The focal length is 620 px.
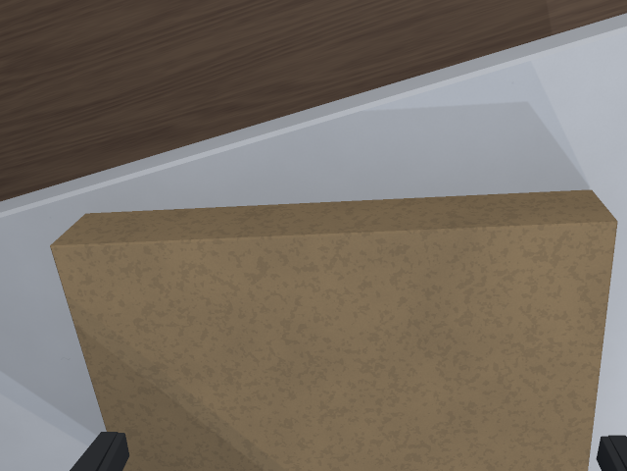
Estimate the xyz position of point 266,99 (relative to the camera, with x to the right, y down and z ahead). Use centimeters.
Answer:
(-7.5, -22.1, 102.0)

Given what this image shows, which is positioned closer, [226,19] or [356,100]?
[356,100]

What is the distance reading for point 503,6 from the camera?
0.920 metres

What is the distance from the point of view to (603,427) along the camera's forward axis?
1.108 feet

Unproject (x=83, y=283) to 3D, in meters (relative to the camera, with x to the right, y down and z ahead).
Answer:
(-0.103, 0.021, 0.287)

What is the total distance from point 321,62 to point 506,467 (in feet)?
2.576

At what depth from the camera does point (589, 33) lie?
26.1cm

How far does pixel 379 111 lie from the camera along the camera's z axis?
0.908 feet

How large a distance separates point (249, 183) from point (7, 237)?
12.9 centimetres

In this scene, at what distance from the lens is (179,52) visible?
100.3 cm

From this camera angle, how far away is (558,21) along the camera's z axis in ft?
3.016

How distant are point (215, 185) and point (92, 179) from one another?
0.226ft

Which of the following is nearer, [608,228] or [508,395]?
[608,228]

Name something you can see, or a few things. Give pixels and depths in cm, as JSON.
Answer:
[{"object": "box", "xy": [347, 332], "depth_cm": 28.3}]

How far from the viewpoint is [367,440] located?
0.309 m

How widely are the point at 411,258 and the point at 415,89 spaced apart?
74mm

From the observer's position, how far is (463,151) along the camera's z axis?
280mm
